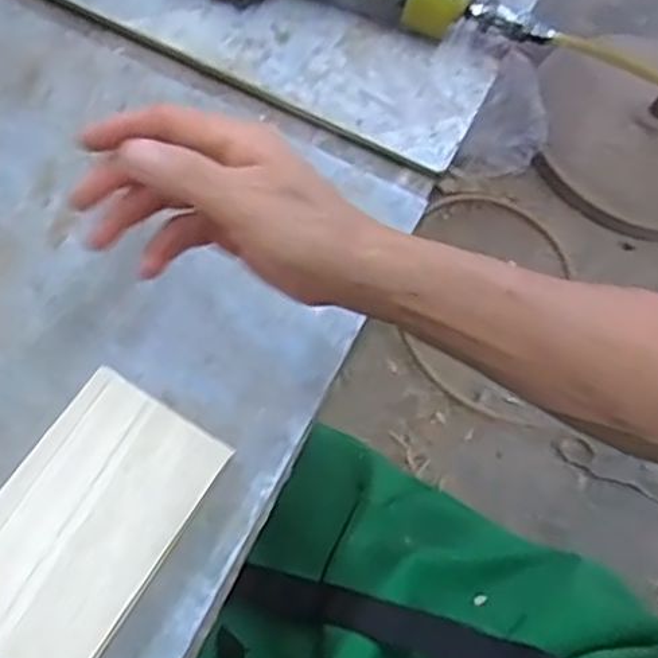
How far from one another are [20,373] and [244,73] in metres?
0.266

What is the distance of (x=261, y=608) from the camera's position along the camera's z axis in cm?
58.1

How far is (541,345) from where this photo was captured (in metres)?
0.398

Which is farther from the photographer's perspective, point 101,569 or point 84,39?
point 84,39

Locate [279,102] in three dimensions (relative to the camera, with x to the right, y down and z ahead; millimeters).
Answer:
(-36, -160, 578)

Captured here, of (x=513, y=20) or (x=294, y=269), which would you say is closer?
(x=294, y=269)

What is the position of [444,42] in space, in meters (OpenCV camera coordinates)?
(0.083, -0.210, 0.608)

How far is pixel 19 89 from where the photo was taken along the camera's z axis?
1.806ft

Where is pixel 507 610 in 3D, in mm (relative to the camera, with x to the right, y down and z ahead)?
(105, 169, 536)

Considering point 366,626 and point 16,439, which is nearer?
point 16,439

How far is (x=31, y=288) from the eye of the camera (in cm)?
48.9

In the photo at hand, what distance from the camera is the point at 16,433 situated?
45.4cm

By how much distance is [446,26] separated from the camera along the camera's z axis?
1.944 feet

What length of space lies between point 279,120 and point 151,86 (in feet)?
0.308

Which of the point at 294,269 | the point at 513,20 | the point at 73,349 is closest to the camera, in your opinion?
the point at 294,269

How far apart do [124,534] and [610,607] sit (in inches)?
11.66

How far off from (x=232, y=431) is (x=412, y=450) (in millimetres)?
754

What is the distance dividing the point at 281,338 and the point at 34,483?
16.4cm

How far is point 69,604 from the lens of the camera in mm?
408

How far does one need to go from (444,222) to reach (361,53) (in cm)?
79.7

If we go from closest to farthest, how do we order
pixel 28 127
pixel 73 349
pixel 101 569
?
pixel 101 569
pixel 73 349
pixel 28 127

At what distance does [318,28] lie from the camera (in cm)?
60.6

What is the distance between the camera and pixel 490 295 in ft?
1.290
